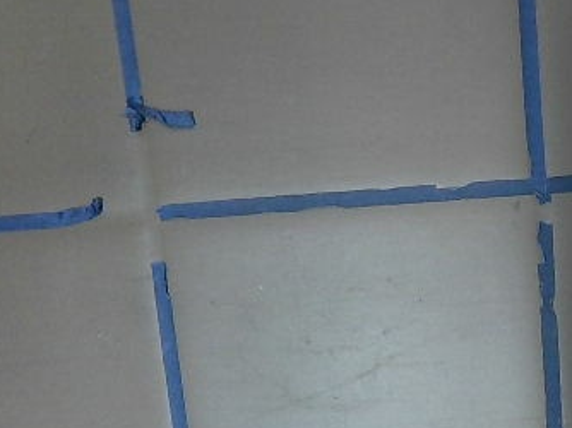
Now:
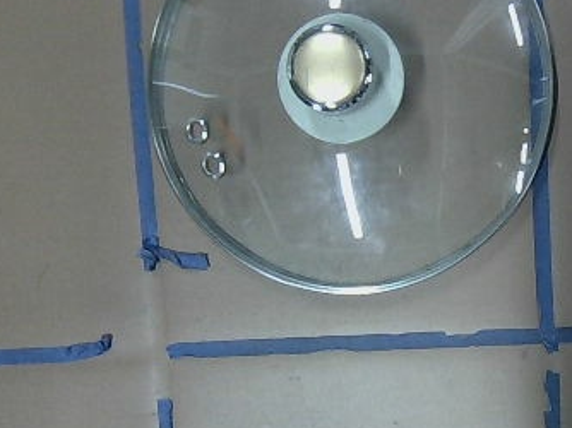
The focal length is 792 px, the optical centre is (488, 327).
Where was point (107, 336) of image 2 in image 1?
[97, 200]
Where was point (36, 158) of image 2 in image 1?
[16, 18]
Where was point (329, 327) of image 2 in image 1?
[319, 184]
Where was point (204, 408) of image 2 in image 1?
[198, 270]
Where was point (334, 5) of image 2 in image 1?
out of view
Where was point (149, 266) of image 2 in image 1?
[135, 126]
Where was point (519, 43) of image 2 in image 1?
out of view
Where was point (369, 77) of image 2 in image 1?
out of view
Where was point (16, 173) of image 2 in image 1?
out of view
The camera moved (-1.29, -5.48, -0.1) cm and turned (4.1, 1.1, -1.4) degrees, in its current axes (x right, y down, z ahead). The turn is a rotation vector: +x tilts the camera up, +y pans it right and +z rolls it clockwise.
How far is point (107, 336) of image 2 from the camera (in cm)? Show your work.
Match in image 1: (97, 200)
Lens distortion: small
Without the rotation = (97, 200) rotated by (-4.1, -1.1, 1.4) degrees = (84, 247)
Parallax in y = 247 − 336 = -89 px
Pixels from centre = 247 − 327 = -80 px
Depth = (focal length × move down − pixels from centre × move ahead) / parallax = (792 × (-5.48) − (-80) × (-0.1)) / (-89) = (-4340.16 − 8) / (-89) = -4348.16 / (-89) = 48.9 cm
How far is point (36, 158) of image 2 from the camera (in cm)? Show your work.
Match in image 1: (16, 18)
Lens distortion: small
Without the rotation = (16, 18) rotated by (-4.1, -1.1, 1.4) degrees = (14, 67)
Parallax in y = 67 − 158 = -91 px
Pixels from centre = 67 − 327 = -260 px
Depth = (focal length × move down − pixels from centre × move ahead) / parallax = (792 × (-5.48) − (-260) × (-0.1)) / (-91) = (-4340.16 − 26) / (-91) = -4366.16 / (-91) = 48.0 cm
